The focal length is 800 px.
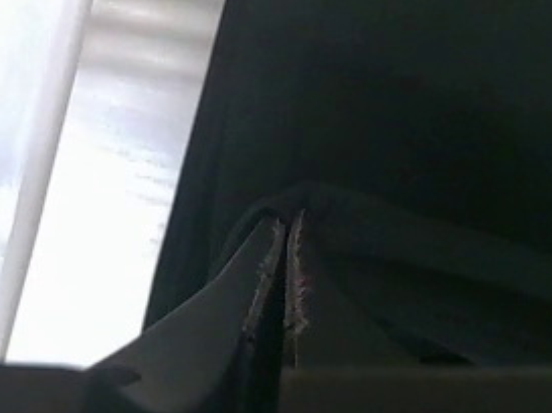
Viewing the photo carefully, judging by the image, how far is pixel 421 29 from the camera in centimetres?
18.1

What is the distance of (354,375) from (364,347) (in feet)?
0.173

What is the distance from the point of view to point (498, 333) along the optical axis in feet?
0.681

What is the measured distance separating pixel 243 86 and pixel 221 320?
4.07 inches

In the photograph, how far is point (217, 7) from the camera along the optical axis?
7.22 inches

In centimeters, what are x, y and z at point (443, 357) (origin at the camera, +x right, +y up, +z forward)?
(4.4, -3.9, 21.0)

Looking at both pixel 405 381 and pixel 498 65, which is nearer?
pixel 405 381

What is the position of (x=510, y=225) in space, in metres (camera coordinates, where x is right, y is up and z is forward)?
(0.059, -0.005, 0.199)

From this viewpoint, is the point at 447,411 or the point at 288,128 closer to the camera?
the point at 447,411

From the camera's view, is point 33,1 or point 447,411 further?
point 33,1

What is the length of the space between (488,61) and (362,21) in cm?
3.1

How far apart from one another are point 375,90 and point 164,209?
62mm

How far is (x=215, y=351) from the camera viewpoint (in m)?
0.086

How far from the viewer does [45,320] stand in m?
0.224

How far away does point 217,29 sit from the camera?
0.605ft

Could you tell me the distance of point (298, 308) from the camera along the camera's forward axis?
0.324 ft

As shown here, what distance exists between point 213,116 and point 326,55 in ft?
0.102

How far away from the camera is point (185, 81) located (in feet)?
0.629

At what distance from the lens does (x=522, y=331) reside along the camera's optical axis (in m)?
0.207

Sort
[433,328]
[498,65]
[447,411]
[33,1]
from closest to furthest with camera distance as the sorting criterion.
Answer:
[447,411] < [33,1] < [498,65] < [433,328]

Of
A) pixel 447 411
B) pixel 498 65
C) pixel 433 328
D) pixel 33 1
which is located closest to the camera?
pixel 447 411

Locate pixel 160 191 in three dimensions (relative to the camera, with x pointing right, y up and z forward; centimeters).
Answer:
(-2.9, 0.4, 20.4)

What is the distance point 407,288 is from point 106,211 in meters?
0.080
